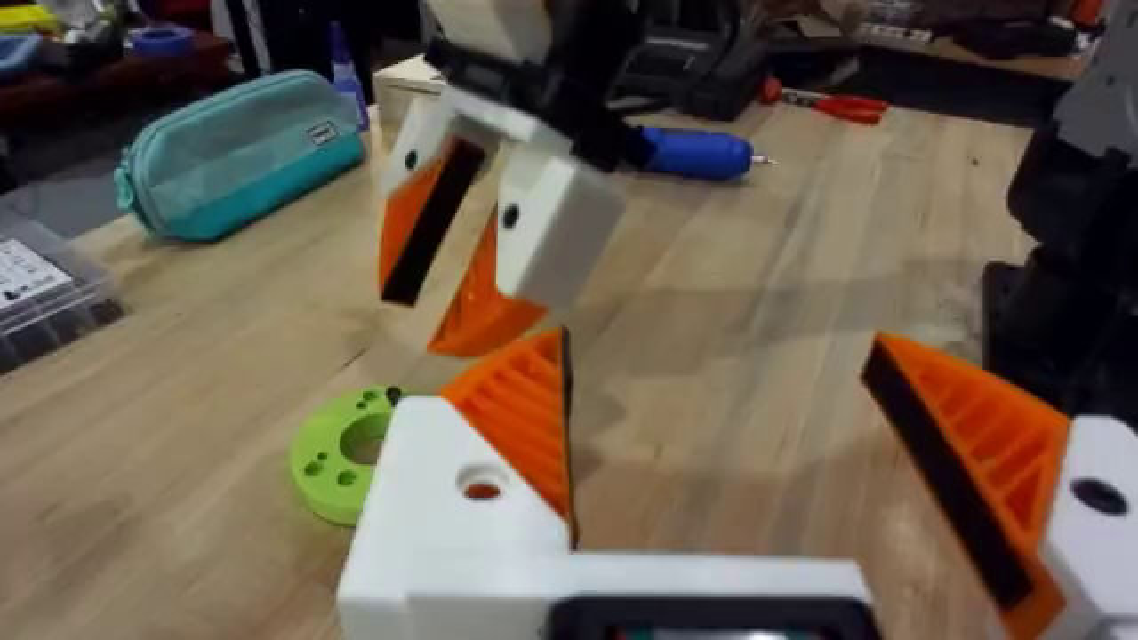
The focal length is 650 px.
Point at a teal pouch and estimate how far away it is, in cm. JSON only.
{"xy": [232, 157], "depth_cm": 56.8}
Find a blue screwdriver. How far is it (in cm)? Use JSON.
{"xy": [697, 153], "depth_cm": 64.8}
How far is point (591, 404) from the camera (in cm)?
40.8
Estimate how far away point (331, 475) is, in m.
0.335
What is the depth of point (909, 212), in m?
0.624
